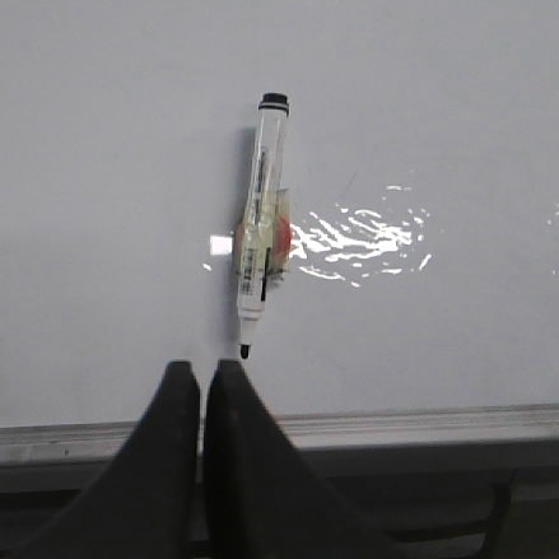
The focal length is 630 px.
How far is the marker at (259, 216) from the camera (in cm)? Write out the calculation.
Actual size ≈ 13.4 cm
Edges: (243, 357), (274, 94)
Size in pixels = √((274 − 243)² + (357 − 94)²) = 265 px
Depth = focal length × actual size / size in pixels = 630 × 13.4 / 265 = 31.9 cm
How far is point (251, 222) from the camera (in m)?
0.316
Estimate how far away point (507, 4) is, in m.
0.352
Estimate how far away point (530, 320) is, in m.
0.347
